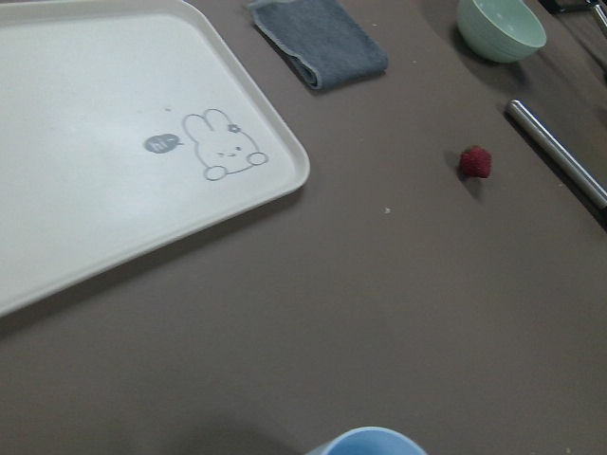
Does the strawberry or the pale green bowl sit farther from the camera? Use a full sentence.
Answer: Comparing the pale green bowl and the strawberry, the more distant object is the pale green bowl.
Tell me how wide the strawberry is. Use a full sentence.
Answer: The strawberry measures 3.0 cm across.
